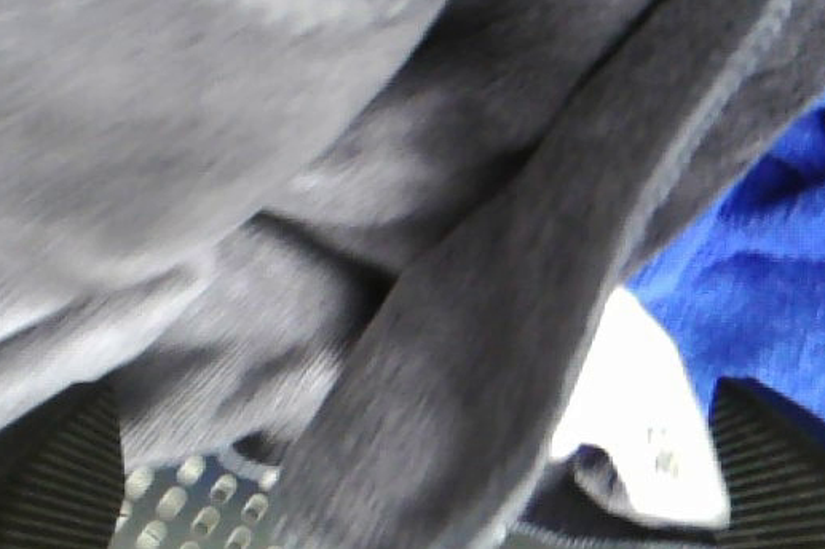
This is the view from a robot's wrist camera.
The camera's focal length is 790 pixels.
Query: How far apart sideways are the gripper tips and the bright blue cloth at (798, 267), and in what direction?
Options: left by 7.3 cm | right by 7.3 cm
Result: right by 7.3 cm
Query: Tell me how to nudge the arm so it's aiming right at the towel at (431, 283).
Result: Right by 0.4 cm, then up by 1.3 cm.
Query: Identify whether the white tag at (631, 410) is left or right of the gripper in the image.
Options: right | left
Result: right
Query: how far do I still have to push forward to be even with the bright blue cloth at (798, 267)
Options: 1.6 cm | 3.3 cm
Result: 3.3 cm
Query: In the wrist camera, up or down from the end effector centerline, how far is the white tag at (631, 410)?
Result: Up by 0.9 cm.
